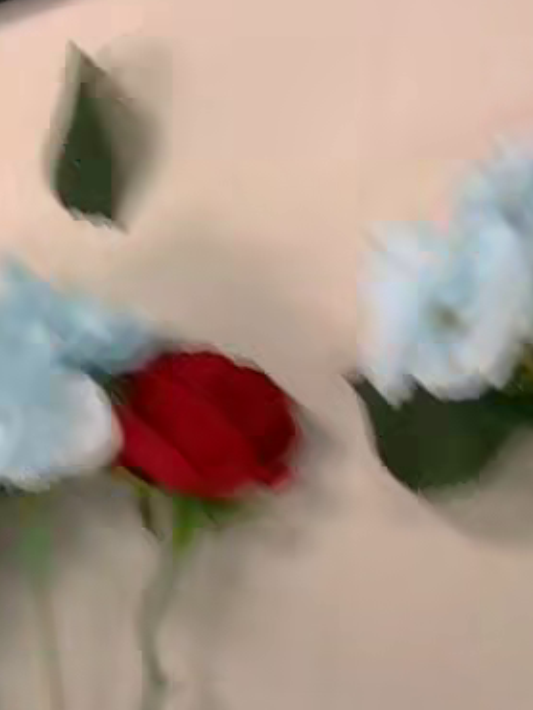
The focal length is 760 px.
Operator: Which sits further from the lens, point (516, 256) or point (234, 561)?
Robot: Point (234, 561)
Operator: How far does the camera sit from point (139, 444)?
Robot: 31.2cm
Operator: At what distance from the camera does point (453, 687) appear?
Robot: 28.1cm
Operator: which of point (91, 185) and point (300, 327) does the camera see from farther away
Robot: Point (91, 185)
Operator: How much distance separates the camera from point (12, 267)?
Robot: 36.6cm
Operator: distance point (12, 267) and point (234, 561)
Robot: 17.3cm
